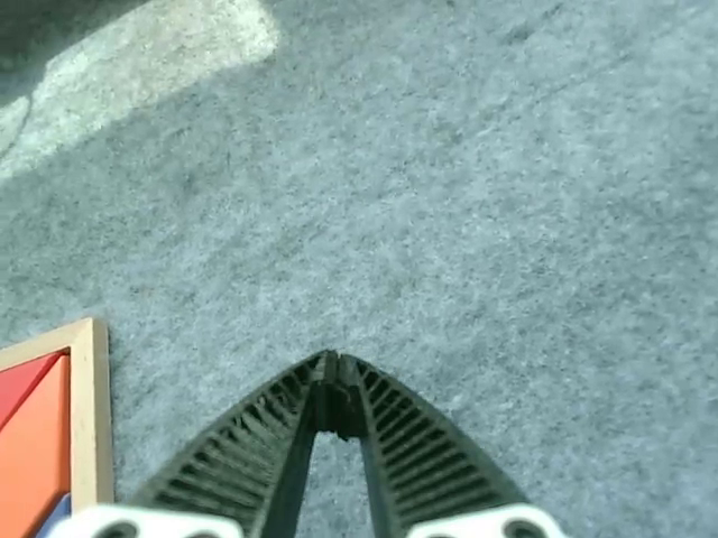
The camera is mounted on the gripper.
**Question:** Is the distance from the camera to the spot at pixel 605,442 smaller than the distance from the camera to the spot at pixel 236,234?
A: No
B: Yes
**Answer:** B: Yes

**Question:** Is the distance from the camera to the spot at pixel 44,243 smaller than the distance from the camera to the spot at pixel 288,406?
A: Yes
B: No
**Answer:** B: No

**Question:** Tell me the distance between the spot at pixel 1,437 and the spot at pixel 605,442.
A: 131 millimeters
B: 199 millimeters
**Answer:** B: 199 millimeters

